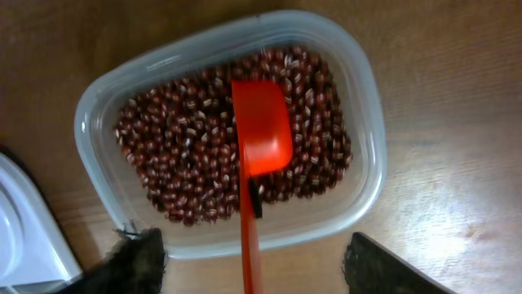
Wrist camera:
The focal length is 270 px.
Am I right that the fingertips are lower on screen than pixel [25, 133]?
Yes.
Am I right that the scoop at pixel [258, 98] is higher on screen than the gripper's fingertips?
Yes.
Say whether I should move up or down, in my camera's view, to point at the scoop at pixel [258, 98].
Up, as the camera sees it.
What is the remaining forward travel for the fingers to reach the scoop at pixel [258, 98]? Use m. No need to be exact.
About 0.07 m.
